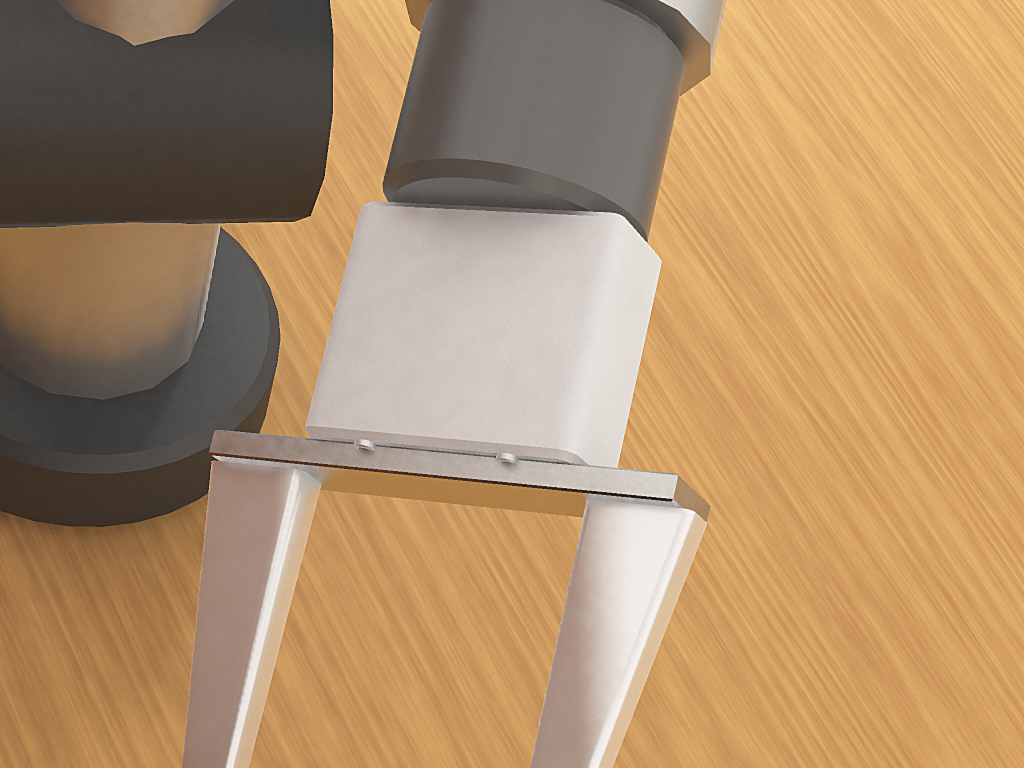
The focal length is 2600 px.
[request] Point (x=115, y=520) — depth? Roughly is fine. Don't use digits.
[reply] eighty centimetres
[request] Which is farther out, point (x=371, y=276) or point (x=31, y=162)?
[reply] point (x=31, y=162)
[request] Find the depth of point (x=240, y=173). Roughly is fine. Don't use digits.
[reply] seventy-one centimetres
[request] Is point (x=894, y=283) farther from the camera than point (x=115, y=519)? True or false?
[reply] true
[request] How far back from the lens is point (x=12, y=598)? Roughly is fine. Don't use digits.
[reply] seventy-eight centimetres
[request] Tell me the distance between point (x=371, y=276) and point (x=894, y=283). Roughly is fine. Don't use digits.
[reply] forty-one centimetres
